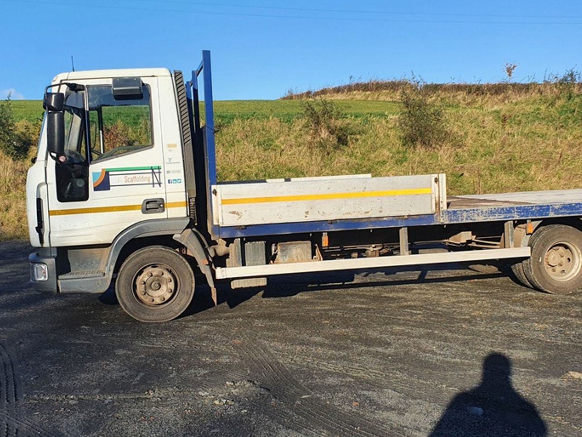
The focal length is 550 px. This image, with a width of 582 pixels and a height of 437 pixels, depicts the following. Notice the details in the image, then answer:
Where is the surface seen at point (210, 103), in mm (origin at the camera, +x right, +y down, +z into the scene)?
(-883, -1264, 6052)

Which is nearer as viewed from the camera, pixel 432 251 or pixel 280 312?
pixel 280 312

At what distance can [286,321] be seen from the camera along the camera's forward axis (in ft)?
20.9

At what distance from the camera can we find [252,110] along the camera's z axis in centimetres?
2669

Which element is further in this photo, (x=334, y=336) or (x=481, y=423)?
(x=334, y=336)

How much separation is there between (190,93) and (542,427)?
520cm

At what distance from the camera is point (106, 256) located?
625cm

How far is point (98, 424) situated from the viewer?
4.00 m

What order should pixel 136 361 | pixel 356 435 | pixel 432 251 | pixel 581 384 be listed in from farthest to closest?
pixel 432 251 > pixel 136 361 > pixel 581 384 > pixel 356 435

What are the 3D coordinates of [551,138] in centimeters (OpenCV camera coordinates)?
(1064, -327, 2237)

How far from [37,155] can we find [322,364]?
390cm

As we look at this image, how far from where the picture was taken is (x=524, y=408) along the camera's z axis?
13.1ft

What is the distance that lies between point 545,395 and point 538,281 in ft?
10.6

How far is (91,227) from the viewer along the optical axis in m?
6.08

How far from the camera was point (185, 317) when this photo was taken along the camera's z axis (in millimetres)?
6708

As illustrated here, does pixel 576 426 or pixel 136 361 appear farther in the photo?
pixel 136 361

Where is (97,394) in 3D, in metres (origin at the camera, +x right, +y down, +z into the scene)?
(-1.58, 1.43, 4.54)

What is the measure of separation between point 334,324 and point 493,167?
16.2 meters

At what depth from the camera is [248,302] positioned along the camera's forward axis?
7.32m

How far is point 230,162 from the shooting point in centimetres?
2092

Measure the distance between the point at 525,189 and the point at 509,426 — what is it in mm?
16744

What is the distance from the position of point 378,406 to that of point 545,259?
412 centimetres

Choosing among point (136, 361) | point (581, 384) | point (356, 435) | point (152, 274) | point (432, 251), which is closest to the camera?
point (356, 435)
